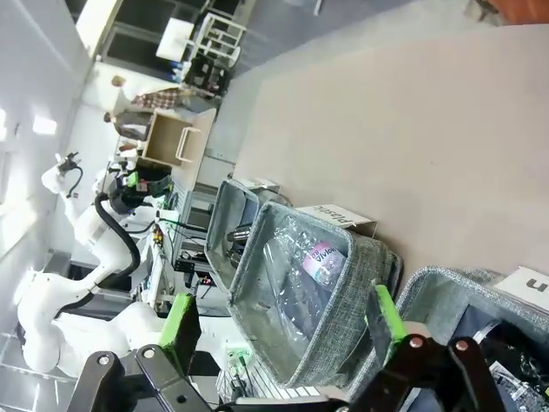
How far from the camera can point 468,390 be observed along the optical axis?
6.8 centimetres

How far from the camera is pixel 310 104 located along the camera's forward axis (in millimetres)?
685

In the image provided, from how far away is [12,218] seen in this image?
2.751 metres

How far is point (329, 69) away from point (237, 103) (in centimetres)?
375.8

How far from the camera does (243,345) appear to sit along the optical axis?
0.895 m

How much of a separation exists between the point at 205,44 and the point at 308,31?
2440 mm

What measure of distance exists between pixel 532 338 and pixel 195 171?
201.2 cm

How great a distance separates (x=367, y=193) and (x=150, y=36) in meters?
5.922

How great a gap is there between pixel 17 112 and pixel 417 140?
3497 millimetres

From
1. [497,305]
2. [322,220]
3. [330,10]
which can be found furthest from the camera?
[330,10]

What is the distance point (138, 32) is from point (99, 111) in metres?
1.642

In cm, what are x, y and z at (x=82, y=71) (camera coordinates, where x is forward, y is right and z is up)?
(425.9, -319.8, 226.2)

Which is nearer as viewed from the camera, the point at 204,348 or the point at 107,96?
the point at 204,348

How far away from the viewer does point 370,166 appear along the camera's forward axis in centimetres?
47.8

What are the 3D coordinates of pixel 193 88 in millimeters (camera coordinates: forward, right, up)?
(4492, -1240, 1805)

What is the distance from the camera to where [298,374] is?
13.45 inches

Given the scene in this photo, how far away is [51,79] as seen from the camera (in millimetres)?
3006

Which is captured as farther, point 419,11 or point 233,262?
point 419,11

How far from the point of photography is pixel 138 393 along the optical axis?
0.087 m

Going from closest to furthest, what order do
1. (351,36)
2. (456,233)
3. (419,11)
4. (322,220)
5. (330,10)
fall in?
(456,233)
(322,220)
(419,11)
(351,36)
(330,10)

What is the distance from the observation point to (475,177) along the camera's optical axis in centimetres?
31.3

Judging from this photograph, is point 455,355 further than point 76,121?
No

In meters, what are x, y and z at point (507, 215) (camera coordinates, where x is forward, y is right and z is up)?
(0.269, 0.247, -0.008)
